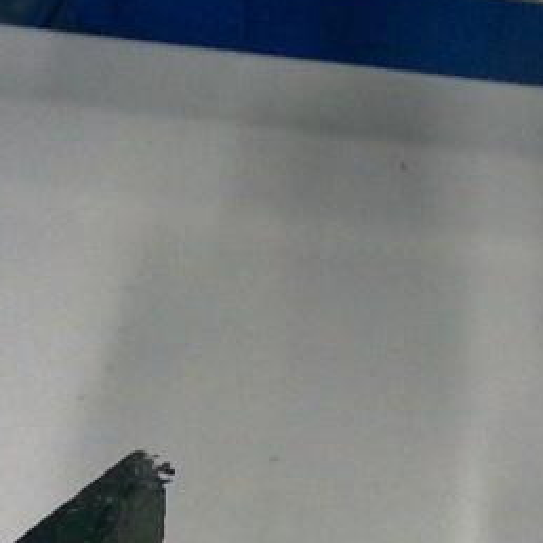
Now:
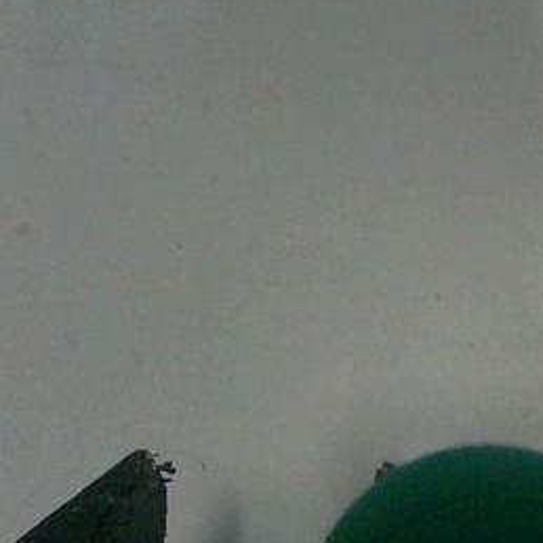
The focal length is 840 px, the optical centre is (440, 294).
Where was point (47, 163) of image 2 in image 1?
[291, 405]
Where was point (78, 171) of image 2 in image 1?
[311, 414]
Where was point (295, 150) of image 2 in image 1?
[457, 421]
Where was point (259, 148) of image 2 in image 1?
[433, 416]
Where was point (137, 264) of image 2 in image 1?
[346, 483]
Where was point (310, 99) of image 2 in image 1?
[468, 388]
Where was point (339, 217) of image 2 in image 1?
[483, 471]
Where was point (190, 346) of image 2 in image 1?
out of view
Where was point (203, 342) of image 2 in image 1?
out of view
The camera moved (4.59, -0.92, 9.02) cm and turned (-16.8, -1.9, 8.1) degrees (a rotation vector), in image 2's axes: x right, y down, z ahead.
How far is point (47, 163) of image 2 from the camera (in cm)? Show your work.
In image 1: (291, 405)
Lens distortion: small
With the camera's turn undone = (291, 405) rotated by (16.8, 1.9, -8.1) degrees = (319, 176)
Disparity in x = 319 − 47 = 272 px
Pixels from centre = 319 − 440 = -121 px
Depth = (focal length × move right − pixels from centre × move ahead) / disparity = (840 × 4.59 − (-121) × 9.02) / 272 = (3855.6 − (-1091.42)) / 272 = 4947.02 / 272 = 18.2 cm
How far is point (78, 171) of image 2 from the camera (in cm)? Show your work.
In image 1: (311, 414)
Lens distortion: small
With the camera's turn undone = (311, 414) rotated by (16.8, 1.9, -8.1) degrees = (340, 182)
Disparity in x = 340 − 78 = 262 px
Pixels from centre = 340 − 440 = -100 px
Depth = (focal length × move right − pixels from centre × move ahead) / disparity = (840 × 4.59 − (-100) × 9.02) / 262 = (3855.6 − (-902)) / 262 = 4757.6 / 262 = 18.2 cm
